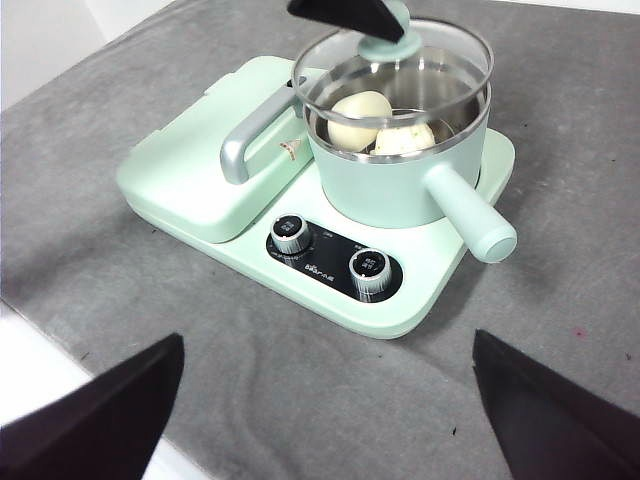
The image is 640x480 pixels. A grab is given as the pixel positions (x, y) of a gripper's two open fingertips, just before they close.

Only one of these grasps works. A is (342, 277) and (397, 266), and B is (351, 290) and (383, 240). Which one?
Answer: A

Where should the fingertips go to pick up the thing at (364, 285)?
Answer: [[338, 280], [404, 270]]

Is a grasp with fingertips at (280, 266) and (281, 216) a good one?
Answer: Yes

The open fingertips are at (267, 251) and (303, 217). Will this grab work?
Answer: Yes

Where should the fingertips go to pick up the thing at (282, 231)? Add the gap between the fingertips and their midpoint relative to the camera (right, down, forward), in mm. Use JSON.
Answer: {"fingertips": [[280, 211], [293, 271]], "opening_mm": 74, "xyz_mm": [-38, 1, 409]}

